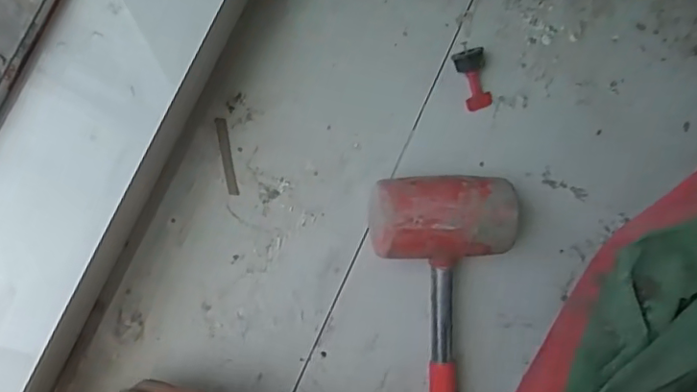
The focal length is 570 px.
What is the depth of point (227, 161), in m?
0.510
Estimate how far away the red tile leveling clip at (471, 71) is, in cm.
54.5
